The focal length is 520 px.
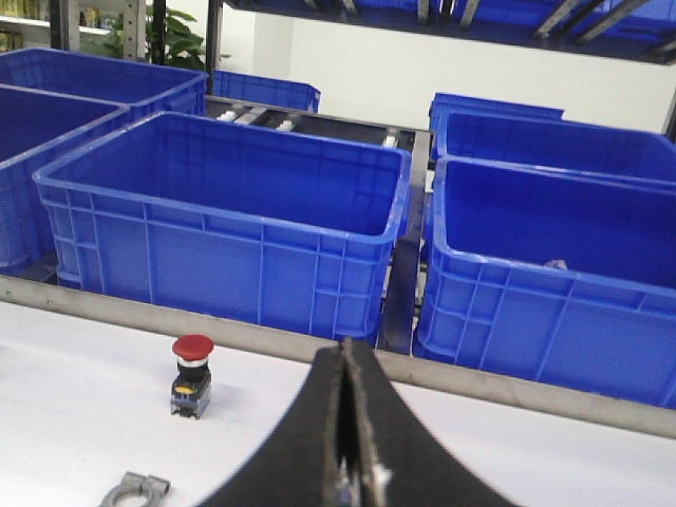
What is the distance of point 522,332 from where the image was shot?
0.57m

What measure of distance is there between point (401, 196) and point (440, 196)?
0.05m

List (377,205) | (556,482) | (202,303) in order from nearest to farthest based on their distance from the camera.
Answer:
(556,482), (202,303), (377,205)

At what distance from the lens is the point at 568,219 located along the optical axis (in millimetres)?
803

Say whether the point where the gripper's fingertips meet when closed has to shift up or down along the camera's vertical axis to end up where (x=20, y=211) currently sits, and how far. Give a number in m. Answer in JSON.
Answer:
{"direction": "up", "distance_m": 0.069}

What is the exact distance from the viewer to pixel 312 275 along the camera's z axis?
58.7 cm

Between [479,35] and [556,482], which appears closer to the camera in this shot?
[556,482]

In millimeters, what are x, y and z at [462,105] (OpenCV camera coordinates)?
(420, -450, 1722)

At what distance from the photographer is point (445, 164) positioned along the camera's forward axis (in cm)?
77.5

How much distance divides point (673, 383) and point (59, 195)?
70.6cm

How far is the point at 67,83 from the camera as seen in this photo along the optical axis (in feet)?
3.97

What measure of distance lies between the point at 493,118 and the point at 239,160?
1.756 feet

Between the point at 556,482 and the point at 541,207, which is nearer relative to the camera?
the point at 556,482

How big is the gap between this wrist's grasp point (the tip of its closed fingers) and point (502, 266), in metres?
0.45

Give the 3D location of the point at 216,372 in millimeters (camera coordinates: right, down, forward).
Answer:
(-134, 148, 590)

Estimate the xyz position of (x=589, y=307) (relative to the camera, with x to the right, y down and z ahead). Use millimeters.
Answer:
(261, 68, 537)

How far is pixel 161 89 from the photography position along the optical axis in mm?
1168

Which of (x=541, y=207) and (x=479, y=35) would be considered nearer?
(x=541, y=207)

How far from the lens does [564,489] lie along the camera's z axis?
493mm

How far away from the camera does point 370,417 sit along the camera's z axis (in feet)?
0.27

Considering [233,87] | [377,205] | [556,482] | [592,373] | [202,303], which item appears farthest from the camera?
[233,87]

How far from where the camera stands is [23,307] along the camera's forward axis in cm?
66.8

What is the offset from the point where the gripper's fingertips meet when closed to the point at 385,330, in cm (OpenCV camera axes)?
(5.9, 7.7, 52.3)

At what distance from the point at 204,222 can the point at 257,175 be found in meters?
0.30

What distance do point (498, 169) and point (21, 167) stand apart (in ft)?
2.13

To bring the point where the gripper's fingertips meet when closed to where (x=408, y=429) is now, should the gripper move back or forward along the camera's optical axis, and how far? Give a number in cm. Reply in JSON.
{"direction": "back", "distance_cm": 3.7}

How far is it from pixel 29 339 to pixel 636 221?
83.5 cm
